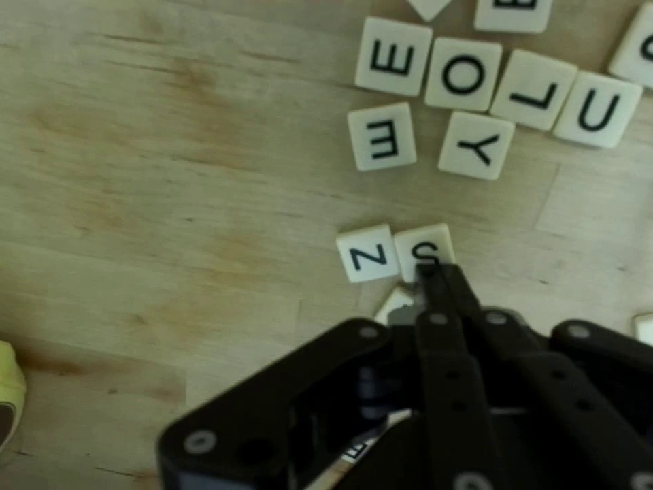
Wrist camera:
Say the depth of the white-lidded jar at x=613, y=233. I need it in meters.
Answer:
White-lidded jar not found.
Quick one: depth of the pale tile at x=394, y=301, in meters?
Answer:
0.179 metres.
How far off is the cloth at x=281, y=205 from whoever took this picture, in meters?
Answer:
Can't see any cloth.
